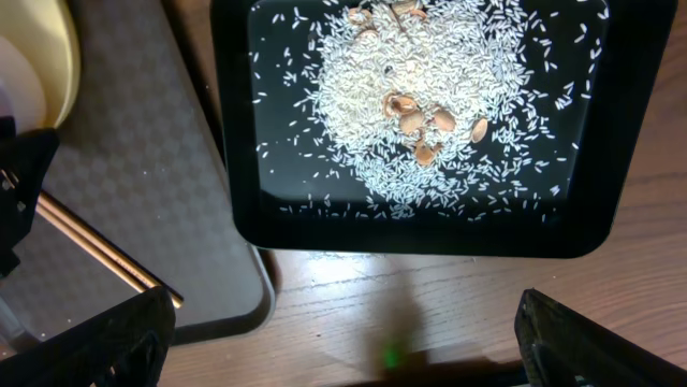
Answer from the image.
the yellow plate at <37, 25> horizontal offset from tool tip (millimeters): 224 left
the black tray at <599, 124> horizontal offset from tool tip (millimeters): 183 right
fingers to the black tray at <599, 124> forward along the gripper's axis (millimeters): 173
